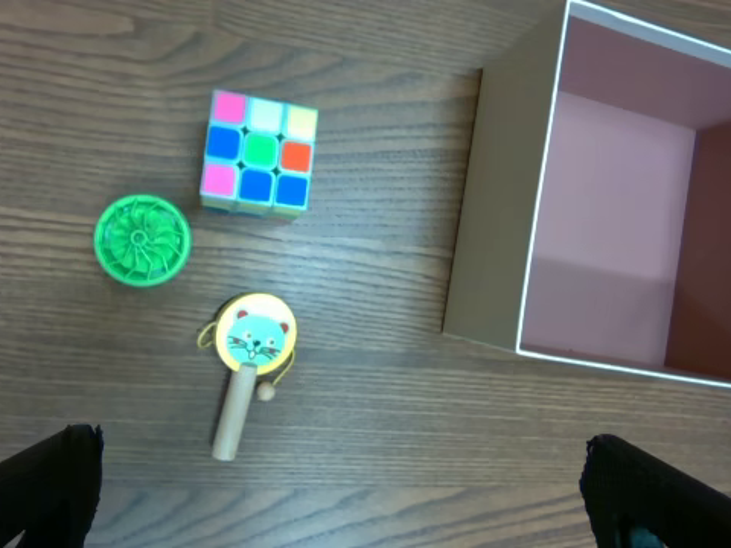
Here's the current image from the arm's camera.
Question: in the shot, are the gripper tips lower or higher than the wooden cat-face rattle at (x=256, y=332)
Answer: lower

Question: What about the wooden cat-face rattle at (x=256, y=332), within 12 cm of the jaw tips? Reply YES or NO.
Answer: NO

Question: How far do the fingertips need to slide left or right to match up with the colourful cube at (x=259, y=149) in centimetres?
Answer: left: 4.4 cm

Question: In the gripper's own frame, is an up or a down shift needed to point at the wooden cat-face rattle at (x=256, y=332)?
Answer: down

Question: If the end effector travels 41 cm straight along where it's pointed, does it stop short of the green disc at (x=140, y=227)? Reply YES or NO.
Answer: NO

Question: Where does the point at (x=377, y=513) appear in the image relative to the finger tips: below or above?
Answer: below

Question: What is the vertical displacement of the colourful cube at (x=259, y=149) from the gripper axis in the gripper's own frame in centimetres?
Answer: up: 1.8 cm

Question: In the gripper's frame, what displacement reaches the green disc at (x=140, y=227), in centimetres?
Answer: left: 11.3 cm, down: 2.5 cm, forward: 18.8 cm

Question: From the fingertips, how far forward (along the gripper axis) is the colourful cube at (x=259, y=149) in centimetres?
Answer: 18.8 cm

